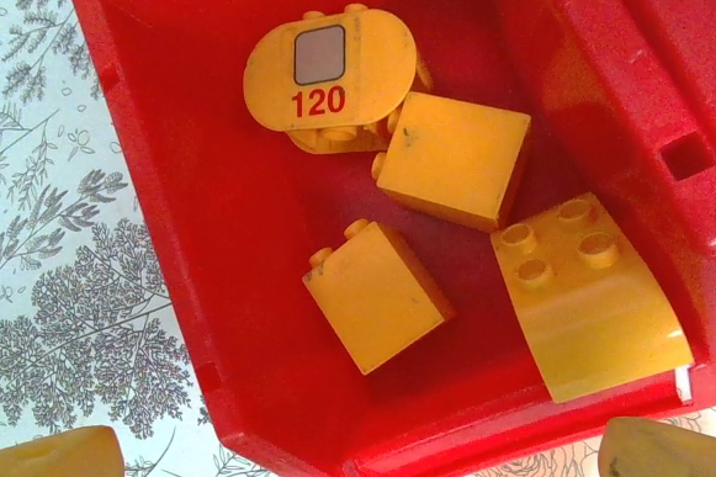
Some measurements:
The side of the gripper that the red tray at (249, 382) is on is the left.
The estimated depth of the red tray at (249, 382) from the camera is 12.5 centimetres.
